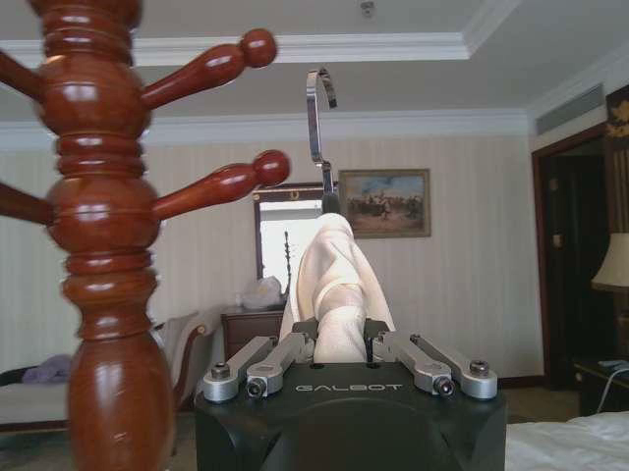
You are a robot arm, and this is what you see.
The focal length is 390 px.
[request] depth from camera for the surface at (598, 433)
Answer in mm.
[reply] 1416 mm.
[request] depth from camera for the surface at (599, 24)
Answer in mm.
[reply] 2213 mm.
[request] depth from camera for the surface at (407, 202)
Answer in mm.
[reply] 3476 mm.
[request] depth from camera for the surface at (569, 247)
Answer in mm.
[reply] 3365 mm.
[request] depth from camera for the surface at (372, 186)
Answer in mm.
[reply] 3461 mm.
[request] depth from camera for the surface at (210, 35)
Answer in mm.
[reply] 2323 mm.
